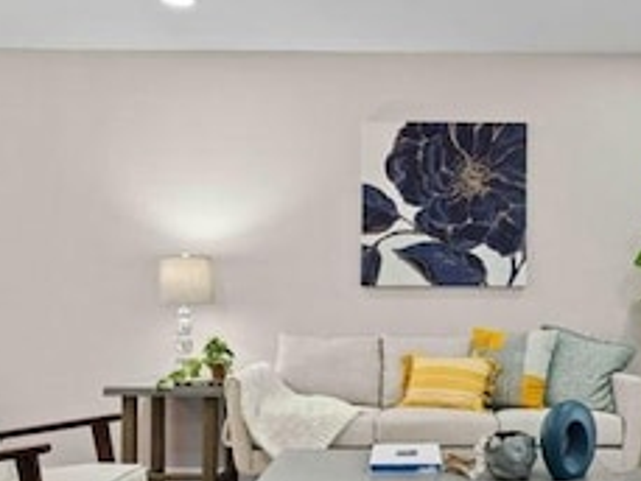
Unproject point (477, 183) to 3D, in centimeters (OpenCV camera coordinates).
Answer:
(96, -34, 482)

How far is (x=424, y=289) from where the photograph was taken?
15.9 ft

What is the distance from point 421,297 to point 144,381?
1.73m

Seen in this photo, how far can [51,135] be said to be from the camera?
5230mm

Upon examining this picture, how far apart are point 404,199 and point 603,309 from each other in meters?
1.36

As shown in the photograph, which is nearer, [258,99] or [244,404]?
[244,404]

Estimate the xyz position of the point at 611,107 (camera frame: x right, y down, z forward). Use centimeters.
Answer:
(177, -80, 475)

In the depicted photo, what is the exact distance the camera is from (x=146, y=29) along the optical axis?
15.6 feet

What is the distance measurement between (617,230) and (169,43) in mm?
2845

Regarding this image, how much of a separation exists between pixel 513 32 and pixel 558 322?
1.69 meters

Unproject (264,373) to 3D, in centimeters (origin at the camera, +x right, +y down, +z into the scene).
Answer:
(-26, 71, 435)

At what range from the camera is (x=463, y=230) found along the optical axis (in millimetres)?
4809

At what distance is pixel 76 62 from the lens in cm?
523

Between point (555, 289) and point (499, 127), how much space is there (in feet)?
3.38

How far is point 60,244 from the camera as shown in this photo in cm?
518

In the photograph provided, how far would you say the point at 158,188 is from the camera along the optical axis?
5.13m

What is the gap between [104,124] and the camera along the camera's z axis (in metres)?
5.20

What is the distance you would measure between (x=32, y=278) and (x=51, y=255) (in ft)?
0.58

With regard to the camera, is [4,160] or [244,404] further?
[4,160]

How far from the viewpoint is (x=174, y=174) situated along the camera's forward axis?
512cm
